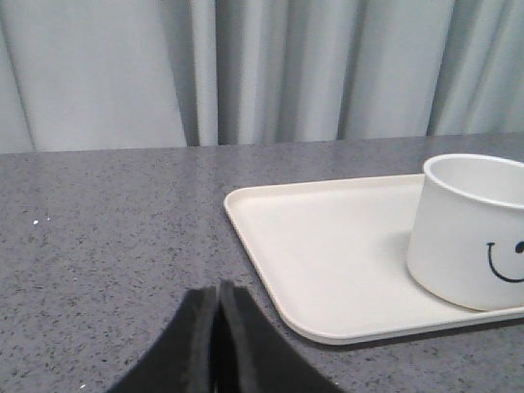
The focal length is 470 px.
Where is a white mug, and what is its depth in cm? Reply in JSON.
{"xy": [464, 255], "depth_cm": 32.0}
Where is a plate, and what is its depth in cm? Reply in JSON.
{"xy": [326, 243], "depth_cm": 40.8}
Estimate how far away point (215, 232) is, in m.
0.422
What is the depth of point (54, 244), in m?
0.398
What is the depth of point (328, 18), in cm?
56.7
